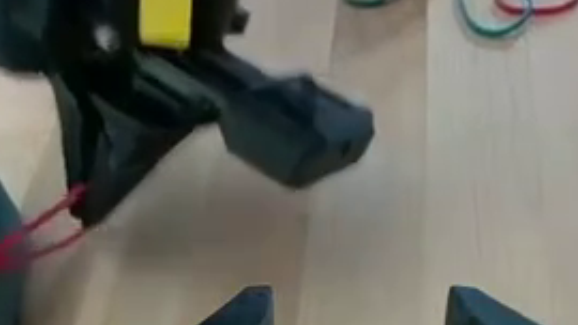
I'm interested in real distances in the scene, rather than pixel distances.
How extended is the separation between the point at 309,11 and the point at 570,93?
0.460 ft

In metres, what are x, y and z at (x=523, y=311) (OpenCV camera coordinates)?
(0.085, 0.054, 0.247)

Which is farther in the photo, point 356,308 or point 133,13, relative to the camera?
point 356,308

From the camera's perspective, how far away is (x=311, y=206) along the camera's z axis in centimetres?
29.4

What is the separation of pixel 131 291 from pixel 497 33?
0.207m

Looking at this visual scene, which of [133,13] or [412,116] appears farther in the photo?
[412,116]

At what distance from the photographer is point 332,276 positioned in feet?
0.892

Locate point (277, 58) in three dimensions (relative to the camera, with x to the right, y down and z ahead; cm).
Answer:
(-0.6, -5.2, 35.4)

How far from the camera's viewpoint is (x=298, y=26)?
1.199 feet

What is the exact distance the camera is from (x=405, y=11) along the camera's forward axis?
1.165 ft

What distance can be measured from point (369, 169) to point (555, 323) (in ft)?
0.327

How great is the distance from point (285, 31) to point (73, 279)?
6.48 inches

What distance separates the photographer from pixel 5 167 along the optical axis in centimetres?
34.9

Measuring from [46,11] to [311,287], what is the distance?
0.142 metres

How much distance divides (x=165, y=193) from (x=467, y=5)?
17.5cm

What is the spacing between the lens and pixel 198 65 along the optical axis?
0.234 meters

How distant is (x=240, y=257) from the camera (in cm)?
28.7

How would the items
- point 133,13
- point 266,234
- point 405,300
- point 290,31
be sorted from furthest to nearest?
1. point 290,31
2. point 266,234
3. point 405,300
4. point 133,13

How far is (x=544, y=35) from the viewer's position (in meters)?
0.326

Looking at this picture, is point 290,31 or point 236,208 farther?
point 290,31

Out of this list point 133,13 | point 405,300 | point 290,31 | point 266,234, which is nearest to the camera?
point 133,13

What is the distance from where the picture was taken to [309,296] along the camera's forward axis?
26.9cm

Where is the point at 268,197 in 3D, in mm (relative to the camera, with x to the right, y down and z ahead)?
(-9, 16, 302)
